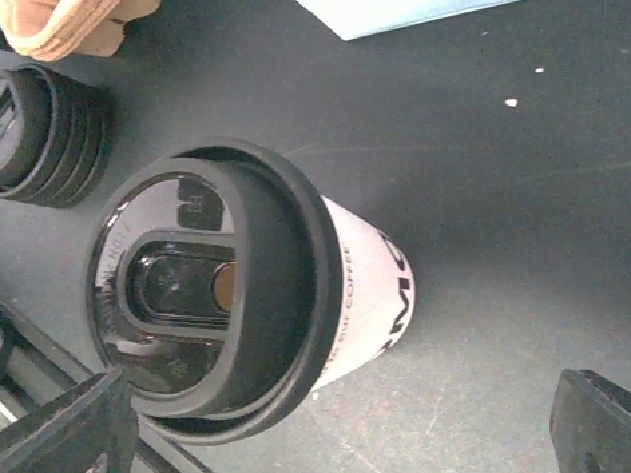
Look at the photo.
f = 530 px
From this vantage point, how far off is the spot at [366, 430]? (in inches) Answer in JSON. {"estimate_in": 9.5}
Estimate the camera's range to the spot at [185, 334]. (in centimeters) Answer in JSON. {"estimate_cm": 13.9}
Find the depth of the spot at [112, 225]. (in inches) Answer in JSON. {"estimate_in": 6.2}
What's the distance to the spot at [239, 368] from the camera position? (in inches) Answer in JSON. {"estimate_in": 5.0}
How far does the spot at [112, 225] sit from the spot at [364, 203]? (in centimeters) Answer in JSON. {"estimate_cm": 12.8}
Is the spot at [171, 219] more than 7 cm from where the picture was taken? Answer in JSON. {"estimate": true}
